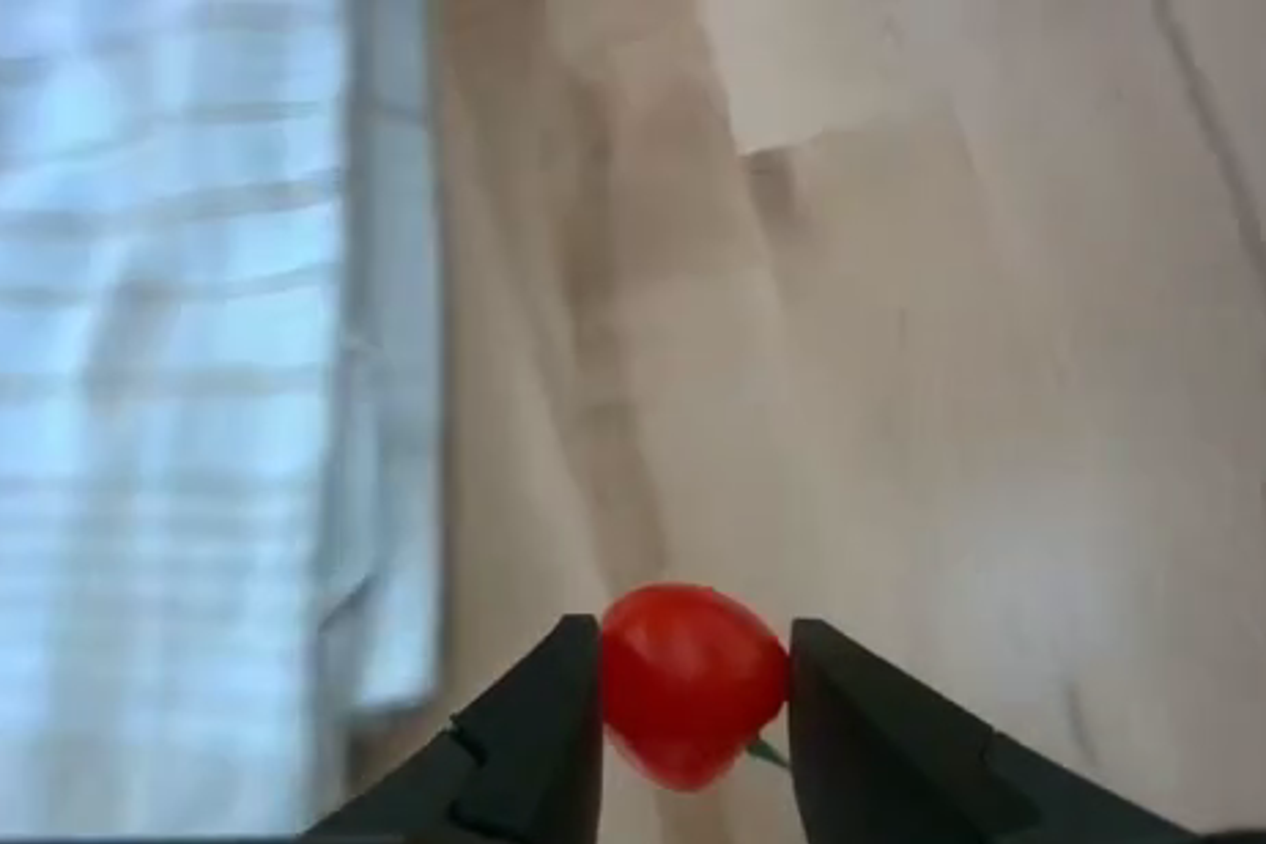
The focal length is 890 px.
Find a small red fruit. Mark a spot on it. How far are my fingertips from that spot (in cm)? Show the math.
Where the fingertips would meet: at (692, 657), depth ≈ 11.0 cm
Small red fruit: at (683, 680), depth ≈ 9.7 cm
Forward = object depth − fingertip depth = 9.7 − 11.0 = -1.3 cm
Right of the fingertips ≈ -0.2 cm
Down from the fingertips ≈ 0.0 cm
Straight-line distance = √(forward² + right² + down²) = √((-1.3)² + (-0.2)² + 0.0²) = 1.3 cm
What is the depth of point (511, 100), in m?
0.20
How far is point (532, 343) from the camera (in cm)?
19.0
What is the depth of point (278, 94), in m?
0.18
